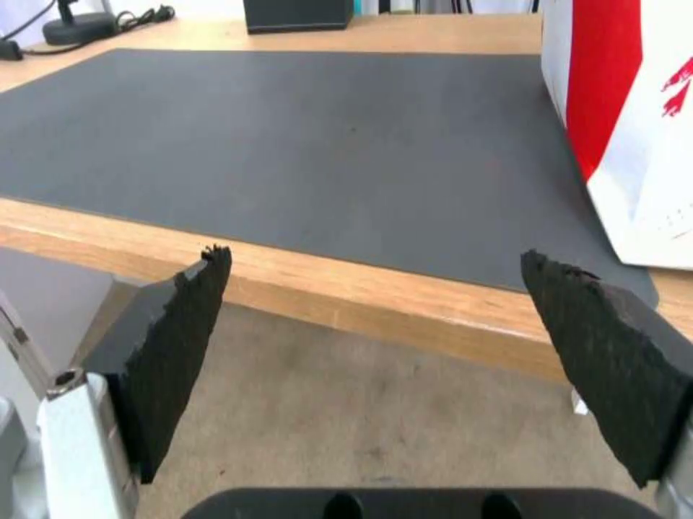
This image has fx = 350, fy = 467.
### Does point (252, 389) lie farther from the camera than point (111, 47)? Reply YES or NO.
YES

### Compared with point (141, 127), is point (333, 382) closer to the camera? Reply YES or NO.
NO

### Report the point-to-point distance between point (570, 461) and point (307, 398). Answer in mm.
approximately 750 mm

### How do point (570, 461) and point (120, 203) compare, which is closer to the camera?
point (120, 203)

